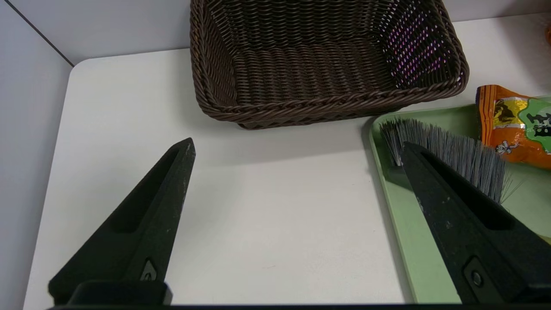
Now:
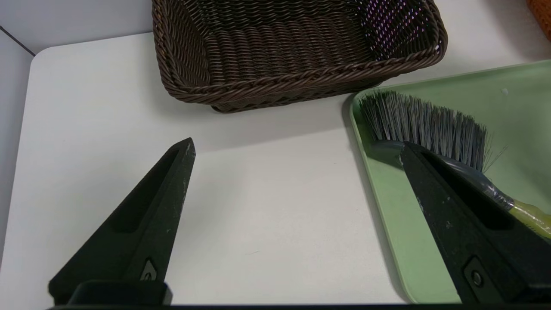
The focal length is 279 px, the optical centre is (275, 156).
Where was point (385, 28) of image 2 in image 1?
[406, 56]
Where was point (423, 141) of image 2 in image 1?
hidden
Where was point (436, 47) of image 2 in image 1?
[458, 79]
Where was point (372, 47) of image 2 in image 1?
[392, 73]
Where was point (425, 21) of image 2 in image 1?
[447, 53]
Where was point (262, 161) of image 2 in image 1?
[283, 178]
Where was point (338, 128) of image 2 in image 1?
[357, 150]
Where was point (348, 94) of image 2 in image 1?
[368, 118]
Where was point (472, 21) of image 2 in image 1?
[491, 52]
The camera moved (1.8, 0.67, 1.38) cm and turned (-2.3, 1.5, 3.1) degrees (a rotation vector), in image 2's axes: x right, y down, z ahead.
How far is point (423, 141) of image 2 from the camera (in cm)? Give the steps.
Same point in image 1: hidden, so can't triangulate
Depth by eye ≈ 30.4 cm
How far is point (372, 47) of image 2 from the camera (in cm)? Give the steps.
Same point in image 1: (392, 73)
Lens distortion: small
With the camera's turn undone = (392, 73) rotated by (2.3, -1.5, -3.1) degrees = (380, 56)
Parallax in y = 56 - 47 = 9 px, too small to triangulate
Depth by eye ≈ 38.8 cm
